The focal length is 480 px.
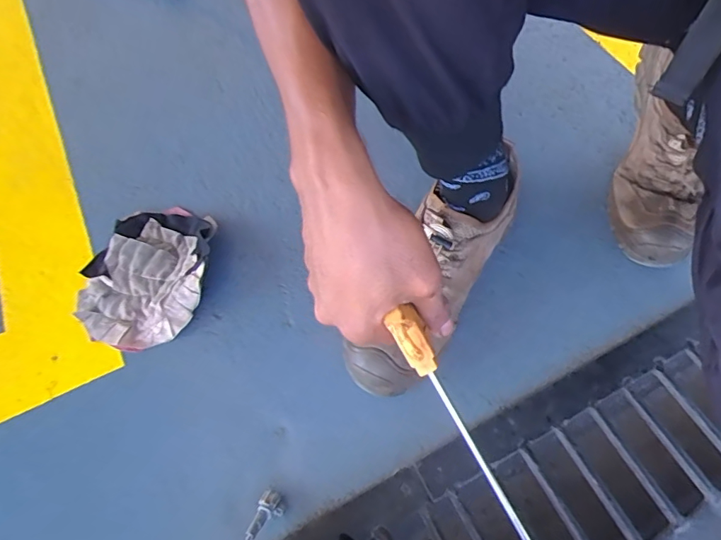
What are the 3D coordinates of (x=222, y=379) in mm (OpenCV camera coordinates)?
(-142, 114, 516)

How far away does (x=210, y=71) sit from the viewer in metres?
0.79

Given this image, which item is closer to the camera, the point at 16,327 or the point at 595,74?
the point at 16,327

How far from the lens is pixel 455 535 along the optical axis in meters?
0.51

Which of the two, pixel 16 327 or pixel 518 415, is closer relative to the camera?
pixel 518 415

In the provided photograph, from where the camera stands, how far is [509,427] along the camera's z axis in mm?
459

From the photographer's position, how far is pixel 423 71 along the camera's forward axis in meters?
0.28

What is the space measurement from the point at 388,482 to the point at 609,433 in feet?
0.73

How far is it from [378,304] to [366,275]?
2.3 cm

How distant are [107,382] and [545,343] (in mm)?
469

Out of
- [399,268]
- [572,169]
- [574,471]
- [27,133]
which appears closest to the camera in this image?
[399,268]

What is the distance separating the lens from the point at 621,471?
517 mm

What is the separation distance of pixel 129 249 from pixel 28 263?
0.12 m

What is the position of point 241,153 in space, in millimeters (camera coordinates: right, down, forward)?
(-161, -160, 675)

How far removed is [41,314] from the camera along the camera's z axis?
1.876 feet

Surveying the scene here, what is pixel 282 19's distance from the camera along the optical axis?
0.30 meters

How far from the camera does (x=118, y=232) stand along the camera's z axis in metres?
0.58

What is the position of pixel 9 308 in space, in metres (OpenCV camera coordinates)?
(-0.388, 0.043, 0.572)

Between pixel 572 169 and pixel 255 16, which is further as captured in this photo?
pixel 572 169

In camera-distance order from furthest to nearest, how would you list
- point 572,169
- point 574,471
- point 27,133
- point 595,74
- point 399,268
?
point 27,133
point 595,74
point 572,169
point 574,471
point 399,268

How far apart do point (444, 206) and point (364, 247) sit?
0.601 feet

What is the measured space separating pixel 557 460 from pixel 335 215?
428 mm

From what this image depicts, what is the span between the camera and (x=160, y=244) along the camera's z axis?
590 millimetres
